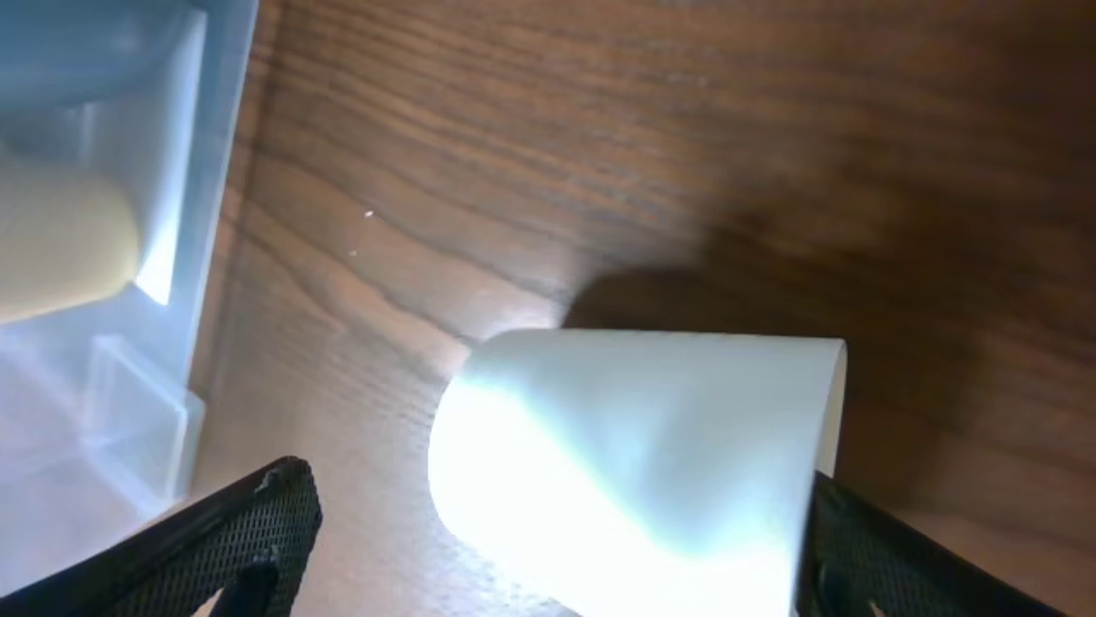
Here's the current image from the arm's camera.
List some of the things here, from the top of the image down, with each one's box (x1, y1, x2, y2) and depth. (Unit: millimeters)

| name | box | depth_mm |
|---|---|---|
| clear plastic container | [0, 0, 257, 595] | 288 |
| cream cylindrical object | [0, 153, 140, 324] | 217 |

